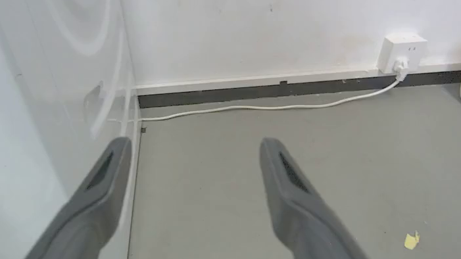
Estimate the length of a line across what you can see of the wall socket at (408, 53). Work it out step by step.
Real span ~ 11.7 cm
Endpoints: (381, 53), (426, 53)
Apparent span = 426 - 381 = 45 px
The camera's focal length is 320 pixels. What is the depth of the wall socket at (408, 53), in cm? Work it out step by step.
Distance = focal length * real span / apparent span = 320 * 11.7 / 45 = 83.2 cm
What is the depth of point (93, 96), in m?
0.43
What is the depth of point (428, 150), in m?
0.71
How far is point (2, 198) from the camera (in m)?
0.32
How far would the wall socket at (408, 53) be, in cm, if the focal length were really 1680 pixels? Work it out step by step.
Distance = focal length * real span / apparent span = 1680 * 11.7 / 45 = 436.8 cm
